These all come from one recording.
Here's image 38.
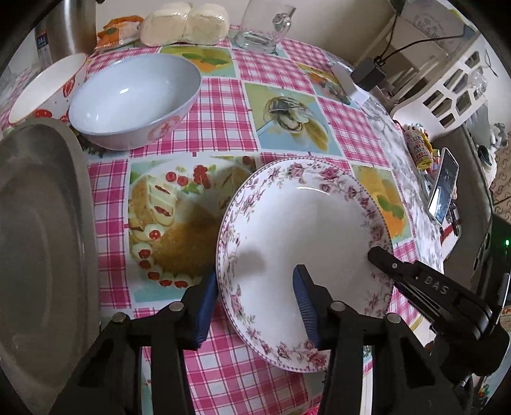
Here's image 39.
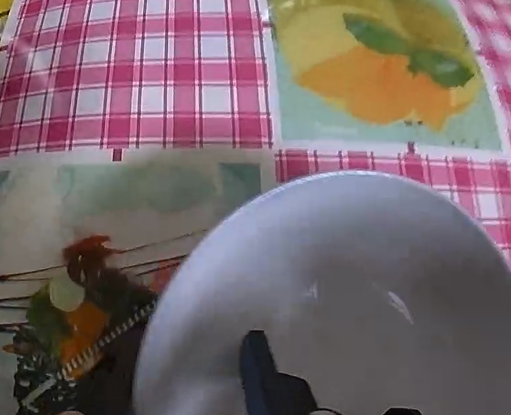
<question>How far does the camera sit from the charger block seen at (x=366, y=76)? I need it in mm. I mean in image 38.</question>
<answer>approximately 254 mm</answer>
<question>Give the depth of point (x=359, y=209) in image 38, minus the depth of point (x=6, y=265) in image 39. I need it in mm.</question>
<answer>45 mm</answer>
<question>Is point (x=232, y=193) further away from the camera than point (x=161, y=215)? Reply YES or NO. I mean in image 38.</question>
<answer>YES</answer>
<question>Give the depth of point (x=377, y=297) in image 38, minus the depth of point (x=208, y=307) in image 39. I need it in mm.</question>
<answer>53 mm</answer>
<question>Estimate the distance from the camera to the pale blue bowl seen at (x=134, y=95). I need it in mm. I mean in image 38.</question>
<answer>approximately 135 mm</answer>
